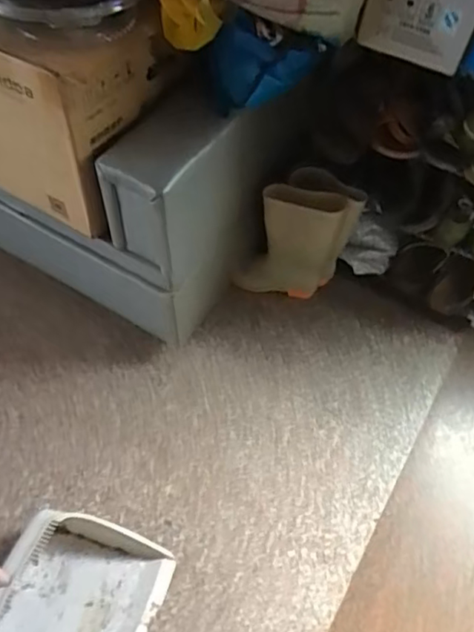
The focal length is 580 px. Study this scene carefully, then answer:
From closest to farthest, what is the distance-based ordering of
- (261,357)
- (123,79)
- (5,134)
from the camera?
(123,79)
(5,134)
(261,357)

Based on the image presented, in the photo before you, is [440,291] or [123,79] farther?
[440,291]

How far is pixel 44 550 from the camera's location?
3.476 feet

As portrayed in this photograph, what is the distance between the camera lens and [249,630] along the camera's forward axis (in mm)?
1009

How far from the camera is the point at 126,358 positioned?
129.1 centimetres

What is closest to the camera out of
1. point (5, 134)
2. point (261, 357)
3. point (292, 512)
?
point (5, 134)

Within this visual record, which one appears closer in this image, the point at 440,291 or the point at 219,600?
the point at 219,600

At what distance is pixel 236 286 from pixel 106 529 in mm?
578

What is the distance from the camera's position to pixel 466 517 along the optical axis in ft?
3.64

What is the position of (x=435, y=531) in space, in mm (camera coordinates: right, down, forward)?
(376, 406, 1104)

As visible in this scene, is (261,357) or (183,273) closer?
(183,273)

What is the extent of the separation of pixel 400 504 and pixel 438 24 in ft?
2.82

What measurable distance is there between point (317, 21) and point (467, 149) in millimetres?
362

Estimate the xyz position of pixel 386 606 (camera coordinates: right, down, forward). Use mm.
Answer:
(265, 508, 1036)

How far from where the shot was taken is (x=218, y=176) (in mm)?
1039

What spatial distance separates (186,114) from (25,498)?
771 mm

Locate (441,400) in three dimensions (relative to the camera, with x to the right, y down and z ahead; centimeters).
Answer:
(44.9, 18.5, 126.3)

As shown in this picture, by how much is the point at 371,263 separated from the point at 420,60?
57.1 cm

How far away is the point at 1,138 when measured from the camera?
1014 millimetres

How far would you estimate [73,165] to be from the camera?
3.179 ft

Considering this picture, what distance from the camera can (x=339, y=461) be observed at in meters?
1.18

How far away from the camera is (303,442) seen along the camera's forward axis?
1.20m

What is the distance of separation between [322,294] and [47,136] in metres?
0.72
